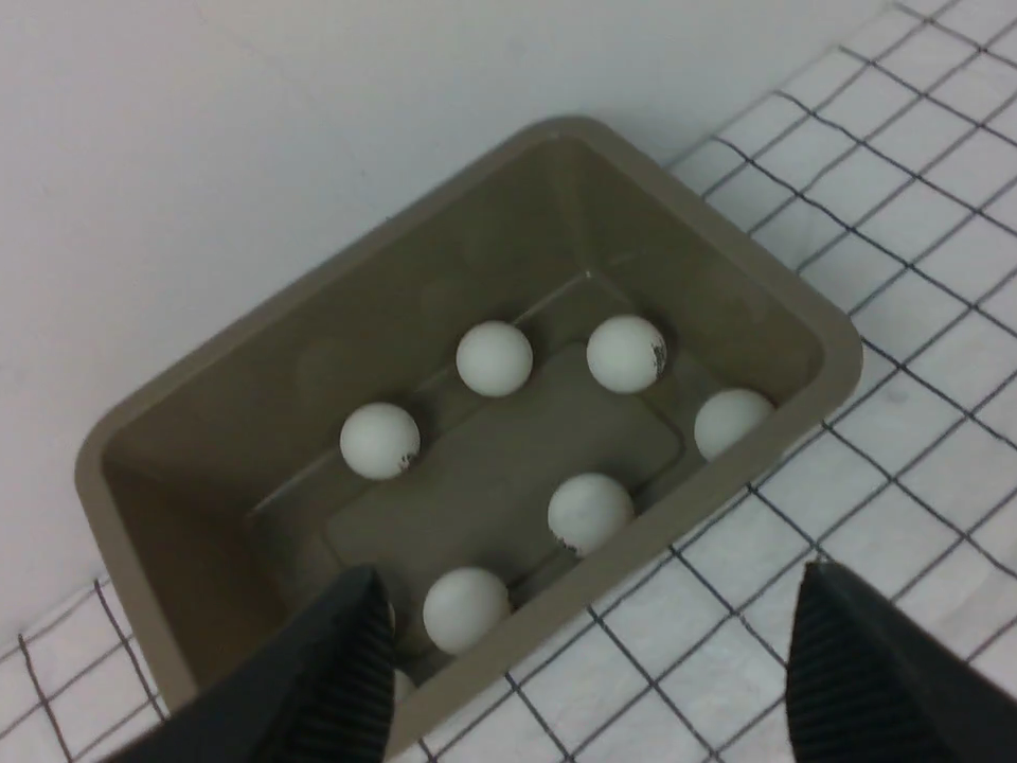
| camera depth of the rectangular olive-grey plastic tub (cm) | 39 |
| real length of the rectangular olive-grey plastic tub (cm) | 29 |
